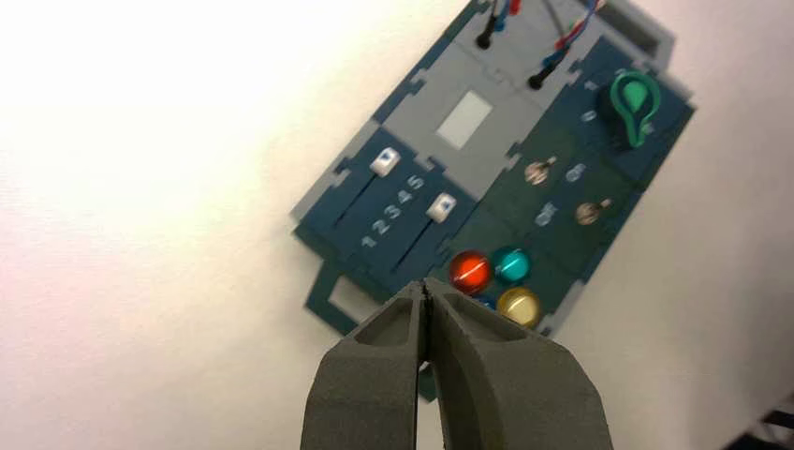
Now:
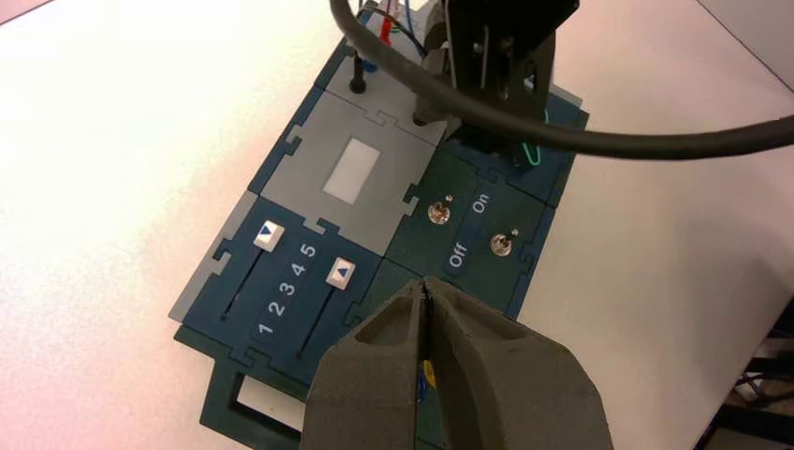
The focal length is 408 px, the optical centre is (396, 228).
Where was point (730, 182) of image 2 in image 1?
out of view
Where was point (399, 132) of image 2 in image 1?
[513, 92]
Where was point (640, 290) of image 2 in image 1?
[700, 290]
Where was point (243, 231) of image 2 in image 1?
[363, 153]
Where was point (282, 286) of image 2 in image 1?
[388, 208]
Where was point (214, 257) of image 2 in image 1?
[335, 171]
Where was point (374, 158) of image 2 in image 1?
[487, 112]
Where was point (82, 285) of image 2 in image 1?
[205, 178]
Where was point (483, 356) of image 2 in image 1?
on the gripper
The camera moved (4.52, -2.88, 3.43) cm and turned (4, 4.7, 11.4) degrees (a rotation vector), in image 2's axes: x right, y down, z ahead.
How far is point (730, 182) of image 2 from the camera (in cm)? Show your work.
Match in image 1: out of view, so can't triangulate
Estimated depth ≈ 46.0 cm
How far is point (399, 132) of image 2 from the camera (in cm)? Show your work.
Match in image 1: (513, 92)
Lens distortion: small
Corrected for the turn = (513, 92) rotated by (-4, -4.7, -11.4) degrees = (451, 109)
Shift in x = 451 - 399 = 52 px
Pixels from centre = 451 - 396 = 55 px
Depth = (focal length × move right - pixels from centre × move ahead) / shift = (408 × 4.52 - 55 × 3.43) / 52 = (1844.16 - 188.65) / 52 = 1655.51 / 52 = 31.8 cm
